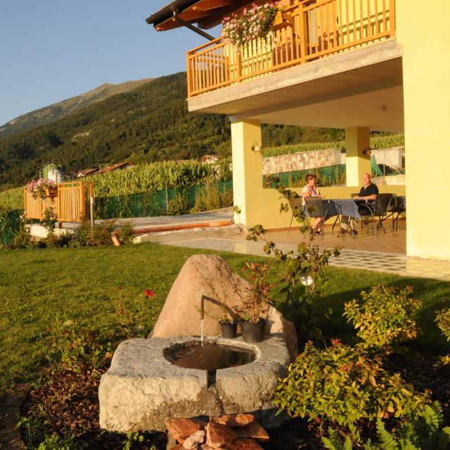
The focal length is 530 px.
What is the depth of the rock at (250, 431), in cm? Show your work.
Endpoints: (232, 428), (268, 435)
True span ≈ 19.4 cm
Span in pixels = √((268 - 232)² + (435 - 428)²) = 37 px
Distance from the camera = focal length × true span / span in pixels = 530 × 19.4 / 37 = 277.9 cm
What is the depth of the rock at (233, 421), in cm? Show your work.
Endpoints: (210, 421), (255, 417)
True span ≈ 23.8 cm
Span in pixels = √((255 - 210)² + (421 - 417)²) = 45 px
Distance from the camera = focal length × true span / span in pixels = 530 × 23.8 / 45 = 280.3 cm
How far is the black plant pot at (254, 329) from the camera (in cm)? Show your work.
Endpoints: (241, 331), (265, 331)
True span ≈ 16.4 cm
Span in pixels = 265 - 241 = 24 px
Distance from the camera = focal length × true span / span in pixels = 530 × 16.4 / 24 = 362.2 cm
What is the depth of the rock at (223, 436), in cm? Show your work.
Endpoints: (205, 435), (236, 435)
True span ≈ 15.1 cm
Span in pixels = 236 - 205 = 31 px
Distance from the camera = focal length × true span / span in pixels = 530 × 15.1 / 31 = 258.2 cm
